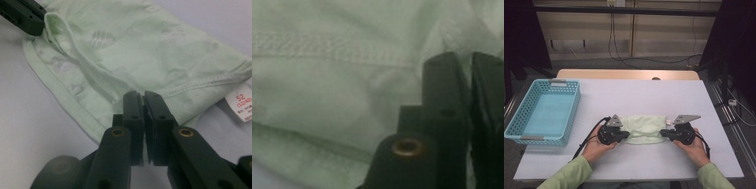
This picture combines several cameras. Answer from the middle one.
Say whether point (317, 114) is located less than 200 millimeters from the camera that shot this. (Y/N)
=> Y
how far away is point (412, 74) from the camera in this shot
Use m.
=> 0.094 meters
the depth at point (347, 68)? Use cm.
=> 9.7 centimeters
